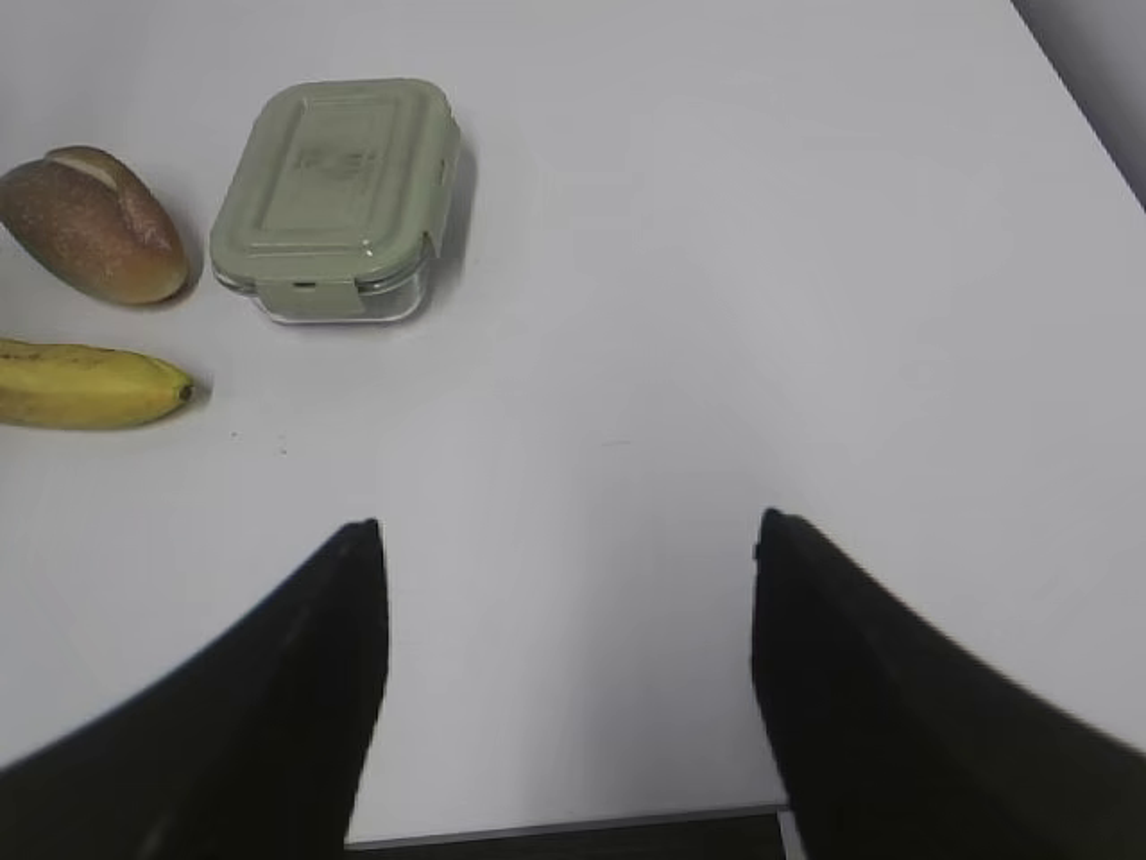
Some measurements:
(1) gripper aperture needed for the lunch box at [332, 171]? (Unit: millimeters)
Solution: ~109 mm.
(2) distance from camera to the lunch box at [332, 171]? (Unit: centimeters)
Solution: ~42.6 cm.
